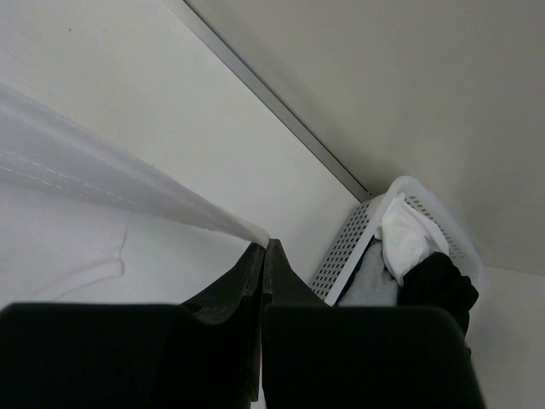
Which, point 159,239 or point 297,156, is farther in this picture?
point 297,156

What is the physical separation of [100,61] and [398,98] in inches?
12.95

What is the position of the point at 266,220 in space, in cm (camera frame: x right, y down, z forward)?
(-1.8, 2.5, 46.8)

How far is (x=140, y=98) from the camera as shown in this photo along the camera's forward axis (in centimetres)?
38.7

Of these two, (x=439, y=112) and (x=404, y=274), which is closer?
(x=439, y=112)

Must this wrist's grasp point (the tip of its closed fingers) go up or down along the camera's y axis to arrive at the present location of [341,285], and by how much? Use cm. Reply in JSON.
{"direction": "down", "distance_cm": 8.0}

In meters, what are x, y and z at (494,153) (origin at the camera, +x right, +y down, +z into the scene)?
(0.225, -0.051, 0.347)

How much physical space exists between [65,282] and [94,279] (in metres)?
0.027

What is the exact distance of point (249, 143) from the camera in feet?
1.494

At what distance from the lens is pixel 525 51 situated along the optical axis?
24.6 cm

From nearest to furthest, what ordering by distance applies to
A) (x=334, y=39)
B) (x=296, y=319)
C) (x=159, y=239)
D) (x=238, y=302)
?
1. (x=296, y=319)
2. (x=238, y=302)
3. (x=334, y=39)
4. (x=159, y=239)

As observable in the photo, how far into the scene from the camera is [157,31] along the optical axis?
15.58 inches

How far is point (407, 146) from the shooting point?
42.0 centimetres

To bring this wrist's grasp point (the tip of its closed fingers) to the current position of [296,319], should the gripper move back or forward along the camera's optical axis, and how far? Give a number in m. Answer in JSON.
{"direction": "back", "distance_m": 0.117}

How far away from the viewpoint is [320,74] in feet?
1.307

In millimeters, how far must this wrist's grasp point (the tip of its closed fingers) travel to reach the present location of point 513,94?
266

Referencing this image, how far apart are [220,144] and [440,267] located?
13.72 inches

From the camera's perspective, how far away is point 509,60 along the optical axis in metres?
0.257

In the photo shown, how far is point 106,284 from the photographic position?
0.369 metres

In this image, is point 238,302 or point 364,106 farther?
point 364,106

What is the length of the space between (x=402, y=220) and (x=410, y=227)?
1.6 centimetres

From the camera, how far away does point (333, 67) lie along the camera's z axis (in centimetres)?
37.6

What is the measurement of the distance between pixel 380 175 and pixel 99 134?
38.7 cm

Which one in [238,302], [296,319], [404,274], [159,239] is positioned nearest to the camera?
[296,319]

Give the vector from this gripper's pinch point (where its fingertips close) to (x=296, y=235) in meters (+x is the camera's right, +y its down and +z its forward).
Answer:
(0.030, 0.030, 0.342)

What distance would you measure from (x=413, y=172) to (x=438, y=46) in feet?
0.681

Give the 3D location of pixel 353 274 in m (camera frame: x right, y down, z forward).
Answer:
(0.094, 0.093, 0.426)
